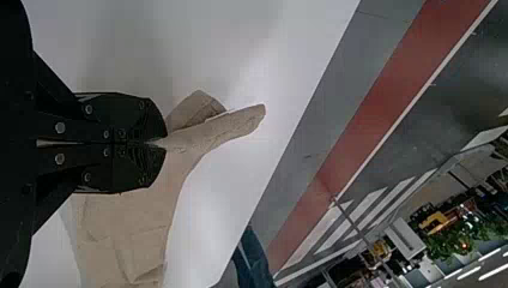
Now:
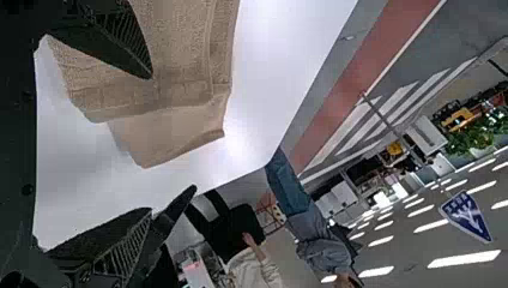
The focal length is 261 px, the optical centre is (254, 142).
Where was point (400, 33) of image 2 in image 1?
[360, 150]
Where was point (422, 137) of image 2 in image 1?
[401, 239]
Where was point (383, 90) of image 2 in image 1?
[354, 195]
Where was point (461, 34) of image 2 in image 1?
[417, 151]
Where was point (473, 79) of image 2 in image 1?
[441, 186]
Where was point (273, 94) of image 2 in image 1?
[212, 240]
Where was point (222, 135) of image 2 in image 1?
[168, 272]
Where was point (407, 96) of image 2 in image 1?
[380, 199]
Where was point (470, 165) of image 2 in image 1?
[457, 271]
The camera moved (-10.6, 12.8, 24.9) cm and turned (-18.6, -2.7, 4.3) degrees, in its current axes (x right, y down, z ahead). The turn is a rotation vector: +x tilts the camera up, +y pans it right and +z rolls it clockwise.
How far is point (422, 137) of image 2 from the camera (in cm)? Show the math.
Match in image 1: (401, 239)
Lens distortion: small
With the camera's turn undone = (401, 239) rotated by (18.6, 2.7, -4.3) degrees = (412, 140)
Shift in x = 412 − 422 = -10 px
Pixels from centre = 412 − 254 = 158 px
Depth = (focal length × move right − pixels from centre × move ahead) ÷ shift = (261 × (-10.6) − 158 × 24.9) ÷ (-10) = (-2766.6 − 3934.2) ÷ (-10) = -6700.8 ÷ (-10) = 670.1 cm
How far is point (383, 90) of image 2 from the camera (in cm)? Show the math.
Match in image 1: (354, 195)
Lens distortion: small
With the camera's turn undone = (354, 195) rotated by (18.6, 2.7, -4.3) degrees = (368, 101)
Shift in x = 368 − 383 = -15 px
Pixels from centre = 368 − 254 = 114 px
Depth = (focal length × move right − pixels from centre × move ahead) ÷ shift = (261 × (-10.6) − 114 × 24.9) ÷ (-15) = (-2766.6 − 2838.6) ÷ (-15) = -5605.2 ÷ (-15) = 373.7 cm
